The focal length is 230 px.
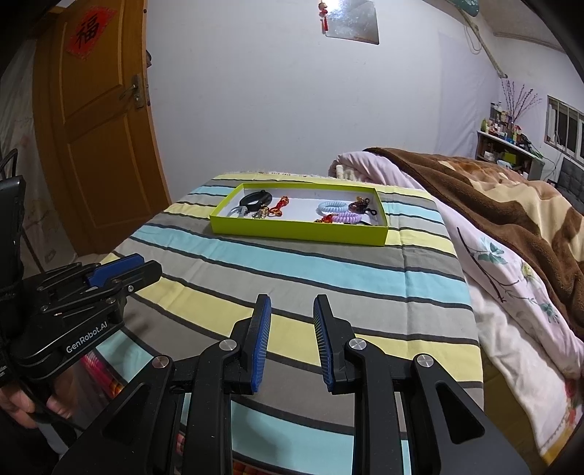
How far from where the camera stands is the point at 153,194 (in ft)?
3.32

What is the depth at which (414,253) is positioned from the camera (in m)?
0.29

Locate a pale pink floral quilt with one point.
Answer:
(511, 288)

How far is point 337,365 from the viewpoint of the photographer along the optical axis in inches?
2.78

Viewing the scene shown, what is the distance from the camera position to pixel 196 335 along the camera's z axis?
0.682ft

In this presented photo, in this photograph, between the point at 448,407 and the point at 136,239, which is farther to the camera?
the point at 136,239

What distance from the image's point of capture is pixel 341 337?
0.09 m

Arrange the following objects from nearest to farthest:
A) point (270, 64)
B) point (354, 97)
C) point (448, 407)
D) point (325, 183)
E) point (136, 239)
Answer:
point (448, 407)
point (136, 239)
point (325, 183)
point (270, 64)
point (354, 97)

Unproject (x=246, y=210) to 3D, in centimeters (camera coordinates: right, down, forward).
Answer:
(-8.0, -6.3, 39.9)

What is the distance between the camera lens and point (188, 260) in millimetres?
310

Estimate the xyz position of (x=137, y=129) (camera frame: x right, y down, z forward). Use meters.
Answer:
(-0.739, -0.562, 0.794)

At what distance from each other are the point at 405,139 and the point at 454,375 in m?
1.74

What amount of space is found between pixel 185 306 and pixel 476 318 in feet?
1.67

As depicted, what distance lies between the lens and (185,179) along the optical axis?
133.9 cm

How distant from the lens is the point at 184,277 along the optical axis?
28.1 cm

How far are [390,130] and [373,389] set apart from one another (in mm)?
1732

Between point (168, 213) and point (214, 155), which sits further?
point (214, 155)

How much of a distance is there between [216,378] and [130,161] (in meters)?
1.24
